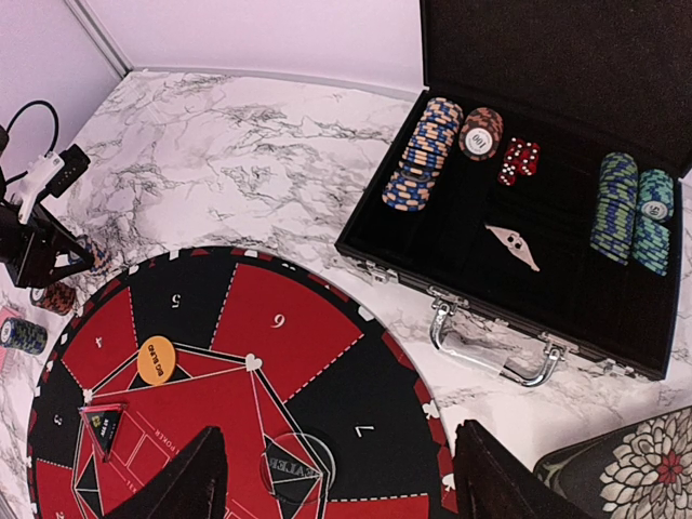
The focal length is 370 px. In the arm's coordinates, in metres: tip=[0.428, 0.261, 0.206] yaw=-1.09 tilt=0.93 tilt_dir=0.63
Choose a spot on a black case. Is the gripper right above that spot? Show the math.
Black case: at (587, 80)
Where the gripper would land: (388, 434)
Error right in the image ≈ 0.212 m
Error up in the image ≈ 0.258 m
Image right, in the arm's axes = (cos(yaw), sin(yaw)) = (cos(-1.09), sin(-1.09)) = (0.462, -0.887)
Image up, in the arm's axes = (-sin(yaw), cos(yaw)) = (0.887, 0.462)
Move = error right · image right + error up · image up = 0.212 · (0.462, -0.887) + 0.258 · (0.887, 0.462) = (0.327, -0.069) m
Goal = tip + move = (0.428, 0.261) + (0.327, -0.069) = (0.755, 0.192) m
Length of the move = √(0.327² + (-0.069)²) = 0.334 m
Lined up (within 0.02 m)? 0.334 ≥ 0.02, so no
